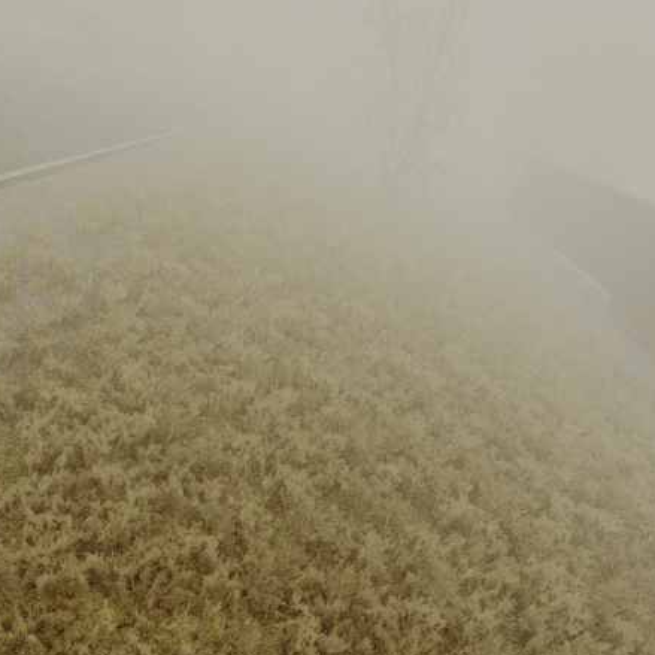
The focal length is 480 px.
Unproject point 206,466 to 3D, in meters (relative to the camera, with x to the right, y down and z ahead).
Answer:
(-1.61, 1.87, 6.73)

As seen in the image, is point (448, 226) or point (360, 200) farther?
point (448, 226)

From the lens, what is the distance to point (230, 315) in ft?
33.4

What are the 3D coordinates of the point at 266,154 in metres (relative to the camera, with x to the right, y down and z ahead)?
(-3.10, -9.03, 24.69)

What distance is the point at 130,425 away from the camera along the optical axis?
6593 mm

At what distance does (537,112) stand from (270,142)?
25669 millimetres

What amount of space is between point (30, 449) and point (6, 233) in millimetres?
5762

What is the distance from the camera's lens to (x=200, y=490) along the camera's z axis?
20.5 feet

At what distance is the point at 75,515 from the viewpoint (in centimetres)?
545

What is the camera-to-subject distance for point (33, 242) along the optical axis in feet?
31.8

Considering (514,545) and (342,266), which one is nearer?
(514,545)

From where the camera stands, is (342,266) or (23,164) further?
(342,266)

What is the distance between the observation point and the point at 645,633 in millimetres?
6793

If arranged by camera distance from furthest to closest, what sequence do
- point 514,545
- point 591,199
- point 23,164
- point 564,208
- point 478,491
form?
point 564,208, point 591,199, point 23,164, point 478,491, point 514,545

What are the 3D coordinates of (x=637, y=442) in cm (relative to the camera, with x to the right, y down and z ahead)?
(778, 286, 1152)

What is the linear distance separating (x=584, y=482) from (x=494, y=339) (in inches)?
224

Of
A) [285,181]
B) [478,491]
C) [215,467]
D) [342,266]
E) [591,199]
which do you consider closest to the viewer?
[215,467]

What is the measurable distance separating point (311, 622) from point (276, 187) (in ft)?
54.1

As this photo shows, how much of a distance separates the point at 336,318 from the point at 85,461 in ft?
21.6

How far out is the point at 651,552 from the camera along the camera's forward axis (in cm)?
851

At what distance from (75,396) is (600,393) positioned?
41.9 feet
